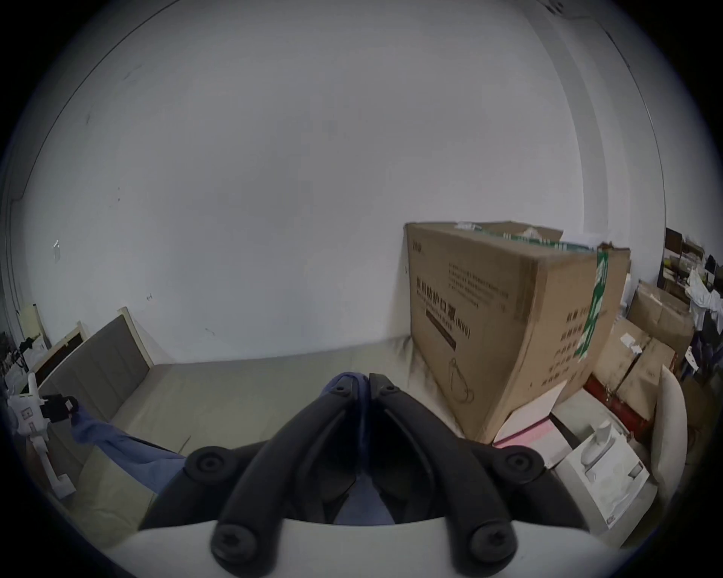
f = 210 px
**Question:** Give me the range from the camera to the surface at (519, 160). Give it in centimetres.
**Answer:** 73.3 centimeters

**Question:** How far does the camera sit from the surface at (367, 240) in centimetres?
**Answer:** 79.4 centimeters

**Question:** How far does the surface at (324, 192) lie from the point of view of this shot in centimetres?
**Answer:** 71.2 centimeters

